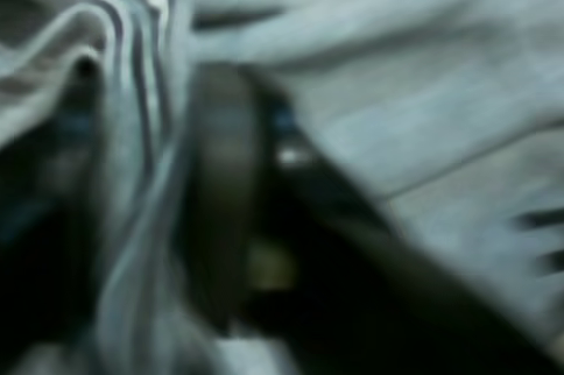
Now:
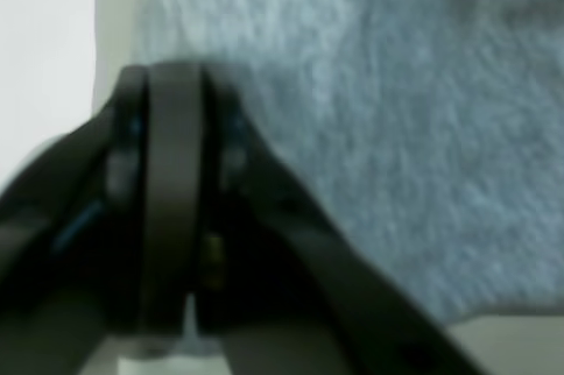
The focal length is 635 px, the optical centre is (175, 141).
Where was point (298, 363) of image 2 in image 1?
on the gripper
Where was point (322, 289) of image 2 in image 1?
on the gripper
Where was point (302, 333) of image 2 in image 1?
on the gripper
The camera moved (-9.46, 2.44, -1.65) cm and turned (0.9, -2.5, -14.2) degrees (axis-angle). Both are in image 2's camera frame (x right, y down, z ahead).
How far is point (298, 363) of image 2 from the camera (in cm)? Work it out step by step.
In image 1: it moves with the camera, so can't triangulate
Estimated depth ≈ 7.4 cm
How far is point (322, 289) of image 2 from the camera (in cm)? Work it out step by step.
In image 1: it moves with the camera, so can't triangulate
Estimated depth ≈ 6.9 cm
